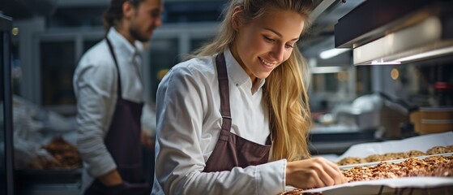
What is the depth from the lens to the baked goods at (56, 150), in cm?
312.5
